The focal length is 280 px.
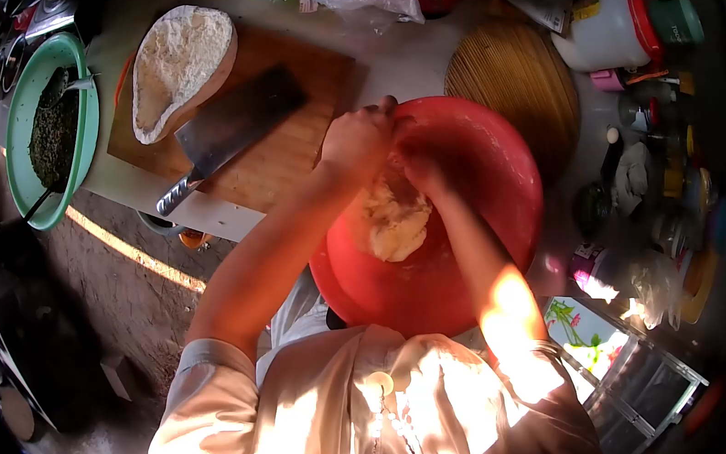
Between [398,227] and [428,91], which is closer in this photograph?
[398,227]

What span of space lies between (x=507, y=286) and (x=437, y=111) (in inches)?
9.36

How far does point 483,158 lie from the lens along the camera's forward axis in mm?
423

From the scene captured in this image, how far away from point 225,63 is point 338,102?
191mm

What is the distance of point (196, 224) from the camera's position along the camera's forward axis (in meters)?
0.428

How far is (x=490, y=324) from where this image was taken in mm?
292

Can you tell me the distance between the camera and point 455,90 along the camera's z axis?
0.427 metres

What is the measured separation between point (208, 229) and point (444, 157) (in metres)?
0.429

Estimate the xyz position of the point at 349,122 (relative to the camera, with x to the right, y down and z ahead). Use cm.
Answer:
(-1.5, -11.4, 29.1)

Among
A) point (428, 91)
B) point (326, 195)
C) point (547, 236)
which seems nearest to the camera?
point (326, 195)

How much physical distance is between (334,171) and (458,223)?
16.7 centimetres

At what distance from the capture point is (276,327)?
551mm

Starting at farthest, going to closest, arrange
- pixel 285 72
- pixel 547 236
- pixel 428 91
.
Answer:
1. pixel 547 236
2. pixel 428 91
3. pixel 285 72

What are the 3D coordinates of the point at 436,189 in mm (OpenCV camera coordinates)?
(95, -48, 350)

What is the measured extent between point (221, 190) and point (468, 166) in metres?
0.417

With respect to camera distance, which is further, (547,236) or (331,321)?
(547,236)

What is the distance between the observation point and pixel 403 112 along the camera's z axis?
1.034 ft

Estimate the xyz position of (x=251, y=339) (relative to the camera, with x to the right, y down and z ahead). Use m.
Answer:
(-0.105, 0.107, 0.236)

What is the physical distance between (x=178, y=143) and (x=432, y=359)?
0.457 meters

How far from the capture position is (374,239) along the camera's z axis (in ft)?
1.252

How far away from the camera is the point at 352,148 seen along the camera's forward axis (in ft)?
0.940

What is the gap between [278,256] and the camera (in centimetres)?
26.3

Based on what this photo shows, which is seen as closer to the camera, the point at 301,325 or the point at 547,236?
the point at 301,325
